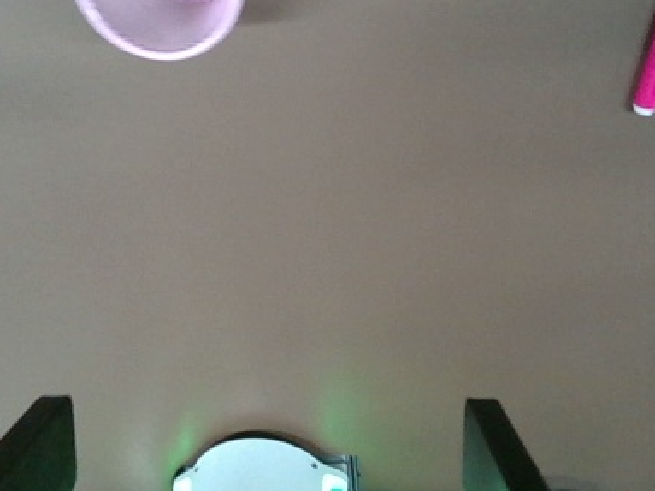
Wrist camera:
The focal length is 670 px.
How far does the camera sit from pixel (421,129)? I need it in millimetres.
494

Tell me if pixel (377,185) is beyond 800 millimetres from the camera.
no

In three-dimensional space, how far apart are pixel (377,185) and pixel (421,129)? I need it in millimetres.
59

What's the distance from my viewpoint to pixel (295,89)? I need it in millimetres.
476

Check whether the distance from the camera to pixel (481,226) exceeds 200 millimetres.
yes

